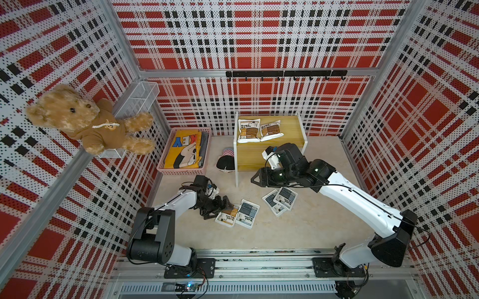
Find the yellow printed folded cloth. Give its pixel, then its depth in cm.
(184, 151), 106.8 cm
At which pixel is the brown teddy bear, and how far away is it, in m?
(60, 108), 0.487 m
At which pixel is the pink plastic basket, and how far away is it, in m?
(186, 151), 1.069 m
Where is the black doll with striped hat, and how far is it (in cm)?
(227, 166), 98.5 cm
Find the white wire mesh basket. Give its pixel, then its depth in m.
(139, 98), 0.792 m
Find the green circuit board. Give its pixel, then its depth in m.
(179, 286), 0.732 m
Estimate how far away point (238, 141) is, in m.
0.750
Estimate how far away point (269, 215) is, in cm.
89.9
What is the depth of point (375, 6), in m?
0.729
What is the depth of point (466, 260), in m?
0.572
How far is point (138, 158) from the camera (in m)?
0.930
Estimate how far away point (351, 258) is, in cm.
59.6
